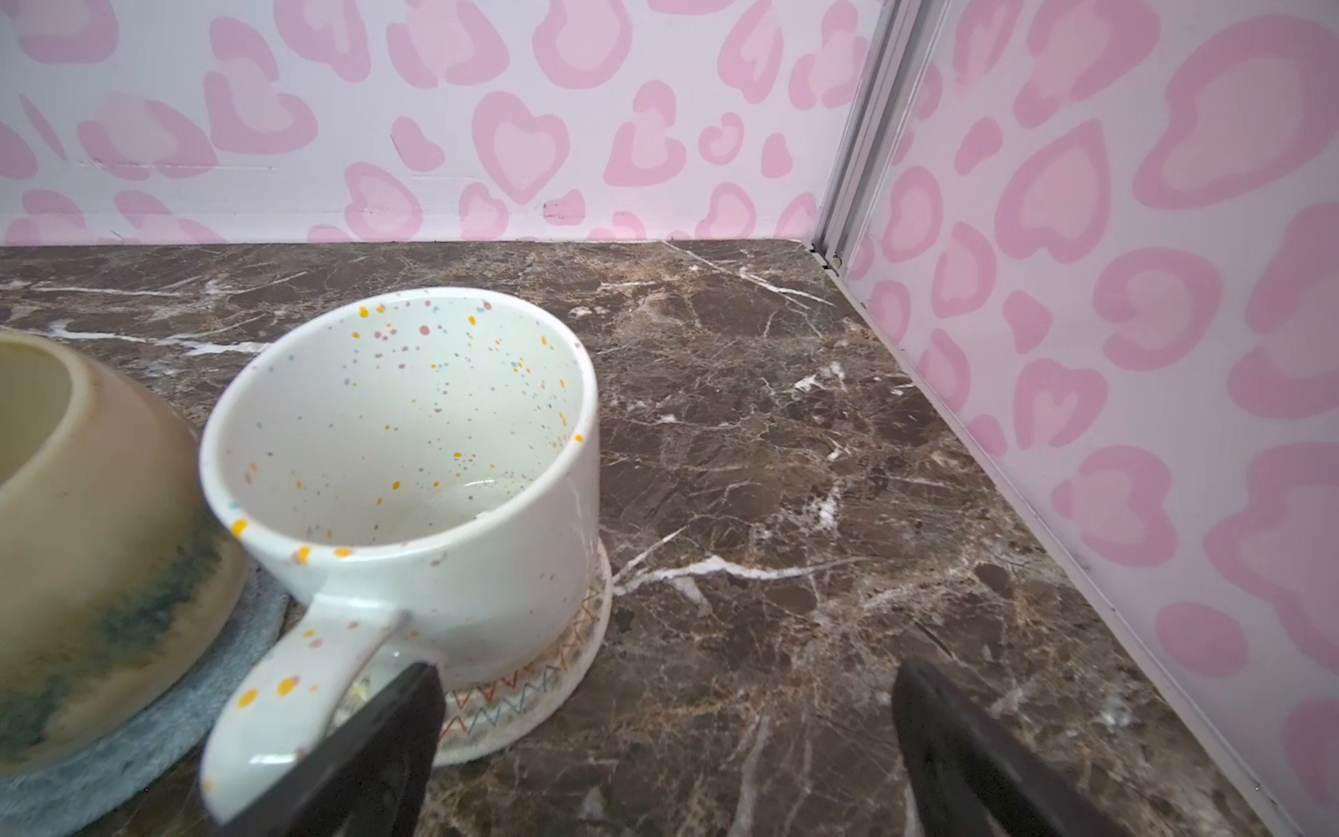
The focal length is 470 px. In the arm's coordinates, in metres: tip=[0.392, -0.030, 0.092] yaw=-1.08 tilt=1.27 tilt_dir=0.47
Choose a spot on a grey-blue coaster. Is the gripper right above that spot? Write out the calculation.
Grey-blue coaster: pixel (123, 771)
Spot straight below the gripper: (642, 782)
Gap right in the picture ≈ -0.155 m
Gap up in the picture ≈ 0.001 m
Picture right, in the arm's axes = (cos(yaw), sin(yaw)) = (cos(-1.08), sin(-1.08)) = (0.471, -0.882)
Picture up, in the arm's axes = (-sin(yaw), cos(yaw)) = (0.882, 0.471)
Move = gap right · picture right + gap up · picture up = -0.155 · (0.471, -0.882) + 0.001 · (0.882, 0.471) = (-0.072, 0.137) m
New position = tip + move = (0.392, -0.030) + (-0.072, 0.137) = (0.320, 0.107) m
Length of the move = √((-0.072)² + 0.137²) = 0.155 m
Lined up (within 0.02 m)? 0.155 ≥ 0.02, so no
